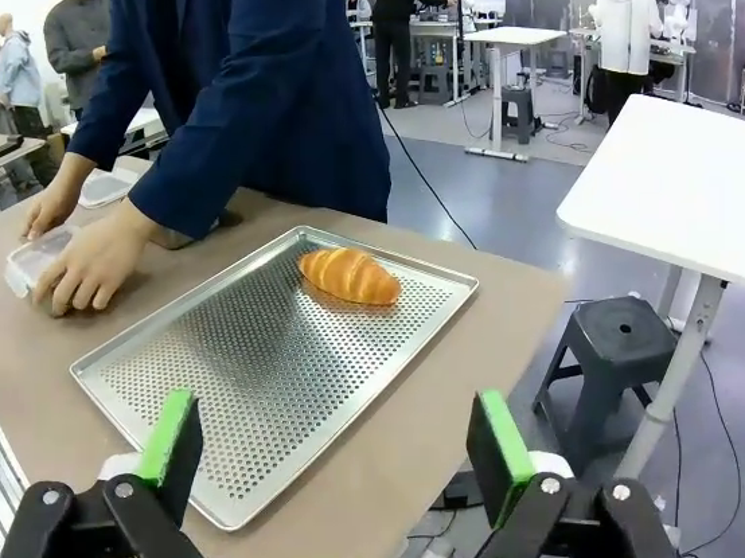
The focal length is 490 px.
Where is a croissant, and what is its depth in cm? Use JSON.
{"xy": [350, 274], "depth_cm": 57.0}
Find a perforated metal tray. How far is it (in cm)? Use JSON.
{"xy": [284, 362], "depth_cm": 50.7}
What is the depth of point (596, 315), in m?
1.180
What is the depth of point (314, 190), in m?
0.822
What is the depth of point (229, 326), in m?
0.571
